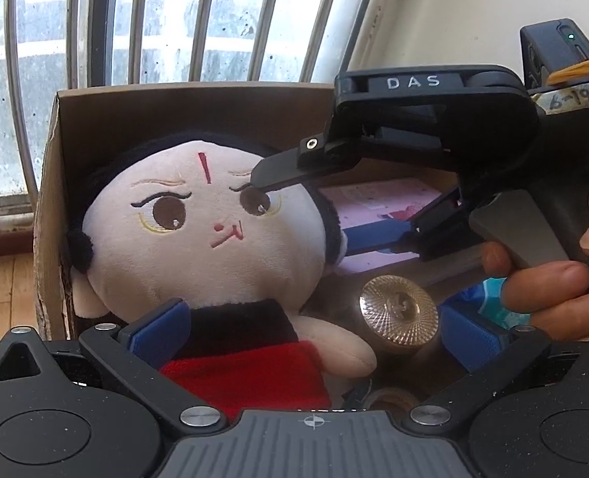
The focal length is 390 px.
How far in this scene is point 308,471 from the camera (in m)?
0.05

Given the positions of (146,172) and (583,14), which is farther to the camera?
(583,14)

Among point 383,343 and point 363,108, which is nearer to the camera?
point 363,108

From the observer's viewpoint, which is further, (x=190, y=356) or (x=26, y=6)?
(x=26, y=6)

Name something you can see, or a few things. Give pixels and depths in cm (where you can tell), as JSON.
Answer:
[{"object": "cardboard box", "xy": [56, 193]}, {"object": "plush doll", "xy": [206, 245], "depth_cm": 17.5}]

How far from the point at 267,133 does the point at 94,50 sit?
486 millimetres

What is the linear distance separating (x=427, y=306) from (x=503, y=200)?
10.8 centimetres

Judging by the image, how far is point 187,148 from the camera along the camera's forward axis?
0.20 meters

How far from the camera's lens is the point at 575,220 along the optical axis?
127 mm

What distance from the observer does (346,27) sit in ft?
2.42

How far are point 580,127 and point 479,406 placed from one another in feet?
0.41

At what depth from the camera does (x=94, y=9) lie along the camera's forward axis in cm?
48.4

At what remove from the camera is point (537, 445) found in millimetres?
46

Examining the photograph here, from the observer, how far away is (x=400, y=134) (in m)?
0.14

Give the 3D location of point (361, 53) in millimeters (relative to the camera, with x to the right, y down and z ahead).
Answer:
(147, -414, 782)

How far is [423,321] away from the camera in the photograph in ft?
0.75

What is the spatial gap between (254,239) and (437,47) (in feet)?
2.29

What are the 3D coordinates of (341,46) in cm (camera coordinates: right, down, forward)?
(9.9, -42.3, 76.9)
